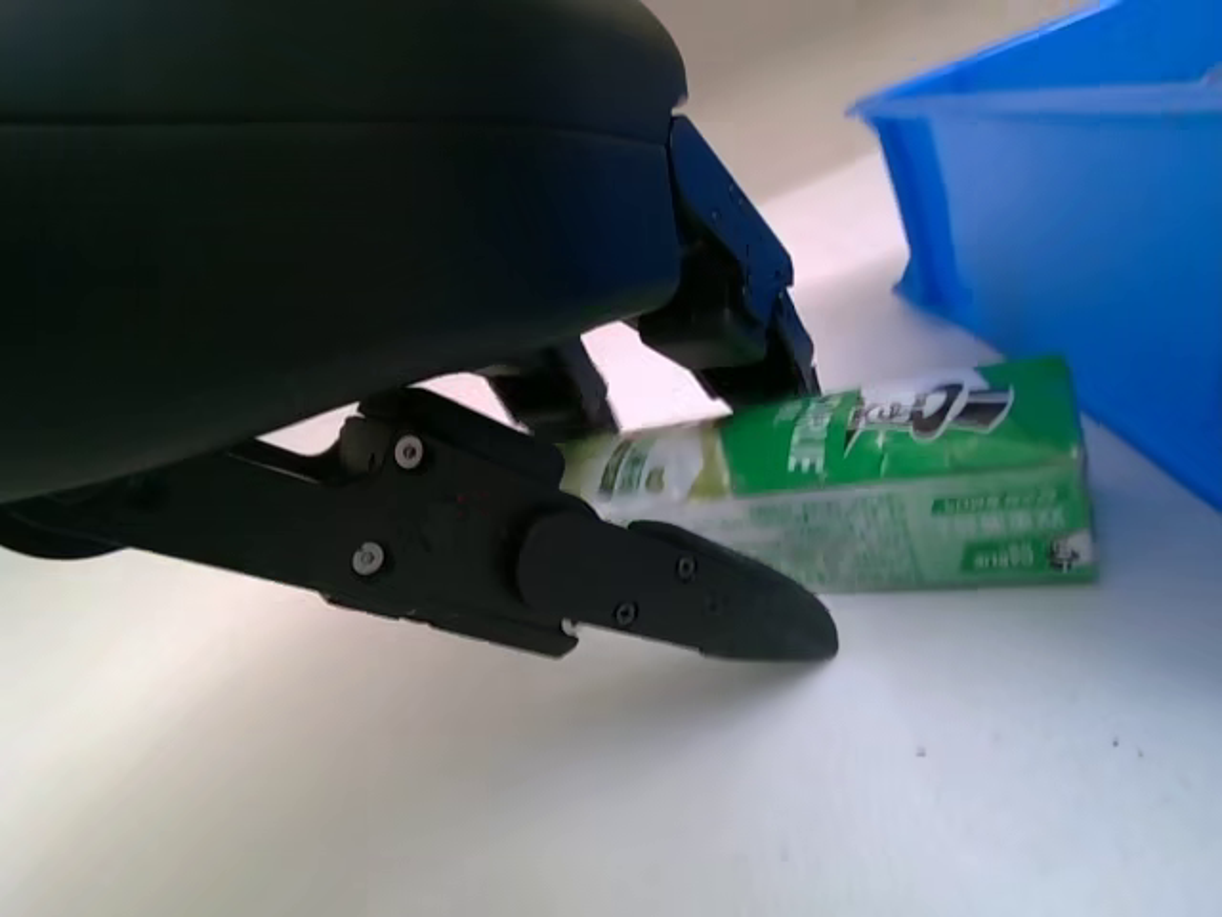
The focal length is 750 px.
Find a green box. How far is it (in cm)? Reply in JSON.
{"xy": [862, 480], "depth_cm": 12.1}
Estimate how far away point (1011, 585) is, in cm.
12.2
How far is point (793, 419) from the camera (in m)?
0.13
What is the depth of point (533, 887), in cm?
11.5
